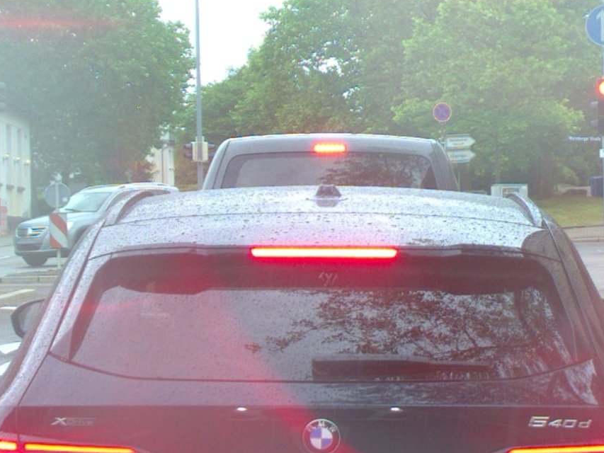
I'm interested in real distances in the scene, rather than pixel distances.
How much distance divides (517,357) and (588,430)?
0.74 ft

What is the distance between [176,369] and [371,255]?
0.49 metres

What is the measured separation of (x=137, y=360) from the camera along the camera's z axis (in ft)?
17.5

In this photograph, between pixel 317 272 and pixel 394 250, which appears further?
pixel 317 272

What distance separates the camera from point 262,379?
211 inches

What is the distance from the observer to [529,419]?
5277 millimetres

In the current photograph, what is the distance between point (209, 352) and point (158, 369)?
0.12 meters

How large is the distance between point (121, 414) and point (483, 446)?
81 centimetres

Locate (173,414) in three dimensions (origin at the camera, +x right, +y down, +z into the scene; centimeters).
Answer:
(-28, 41, 538)

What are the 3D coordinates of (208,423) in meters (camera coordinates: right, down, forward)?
(-0.21, 0.43, 5.35)

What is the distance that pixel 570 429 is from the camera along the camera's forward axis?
5379 mm

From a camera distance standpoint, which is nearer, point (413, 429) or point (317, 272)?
point (413, 429)

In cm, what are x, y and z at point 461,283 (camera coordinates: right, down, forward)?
(35, 12, 534)

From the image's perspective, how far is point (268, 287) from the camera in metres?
5.36

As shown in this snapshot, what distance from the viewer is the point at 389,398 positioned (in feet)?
17.4

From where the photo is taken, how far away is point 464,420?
532 cm

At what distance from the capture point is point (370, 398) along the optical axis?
532cm

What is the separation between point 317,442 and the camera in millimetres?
5304

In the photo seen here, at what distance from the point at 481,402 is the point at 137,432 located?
0.76m

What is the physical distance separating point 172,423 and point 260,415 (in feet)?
0.64
